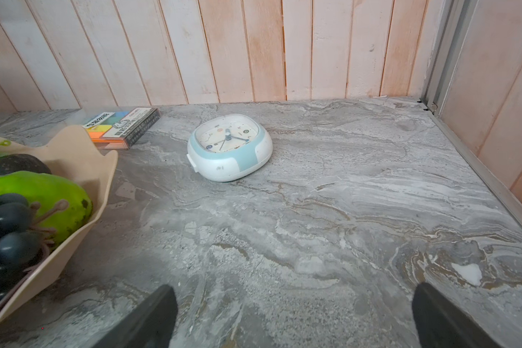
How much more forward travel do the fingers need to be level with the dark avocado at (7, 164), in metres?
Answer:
0.138 metres forward.
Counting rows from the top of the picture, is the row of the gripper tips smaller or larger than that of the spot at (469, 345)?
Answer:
The row number is smaller for the gripper tips.
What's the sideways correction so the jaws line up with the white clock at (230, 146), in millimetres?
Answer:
About 70 millimetres left.
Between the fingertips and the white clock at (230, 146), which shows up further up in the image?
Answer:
In the image, the white clock at (230, 146) appears further up.
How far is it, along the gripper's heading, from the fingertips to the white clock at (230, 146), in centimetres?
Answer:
20.7 centimetres ahead.
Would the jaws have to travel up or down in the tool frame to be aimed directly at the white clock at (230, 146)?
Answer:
You'd move down.
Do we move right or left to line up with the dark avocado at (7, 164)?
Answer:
Going by the photo, left.
